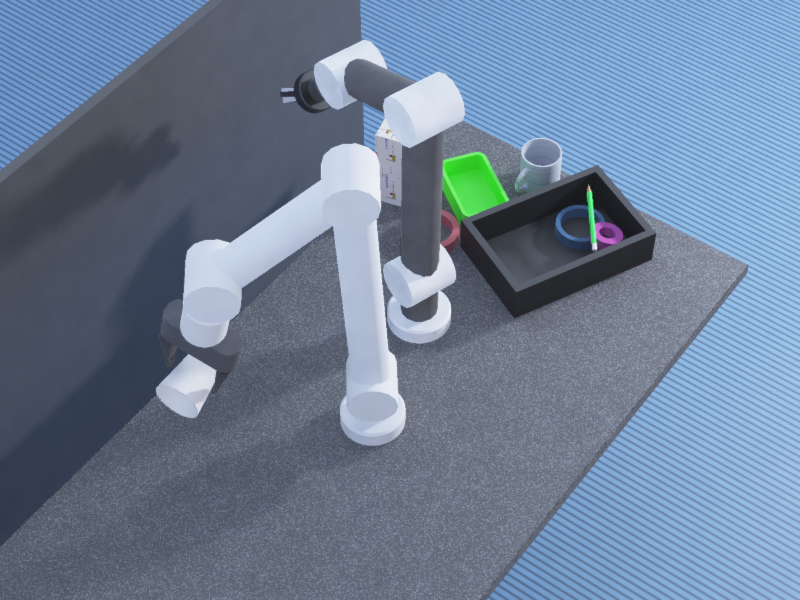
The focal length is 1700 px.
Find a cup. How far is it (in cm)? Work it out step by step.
Location: (187, 387)
Opposite edges: (169, 375), (205, 397)
Span in the image = √((205 - 169)² + (397 - 375)²) = 42 px
Actual span ≈ 7.1 cm
Depth = focal length · actual span / span in the image = 1700 · 7.1 / 42 = 287.4 cm
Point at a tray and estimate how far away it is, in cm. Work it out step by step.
Location: (471, 185)
Opposite edges: (456, 157), (483, 210)
Span in the image = √((483 - 456)² + (210 - 157)²) = 59 px
Actual span ≈ 12.0 cm
Depth = focal length · actual span / span in the image = 1700 · 12.0 / 59 = 345.8 cm
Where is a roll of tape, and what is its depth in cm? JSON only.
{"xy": [571, 214], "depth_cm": 325.4}
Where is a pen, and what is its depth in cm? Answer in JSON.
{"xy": [591, 219], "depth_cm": 316.7}
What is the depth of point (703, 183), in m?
4.35
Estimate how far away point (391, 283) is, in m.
3.01
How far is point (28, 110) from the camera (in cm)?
453.2
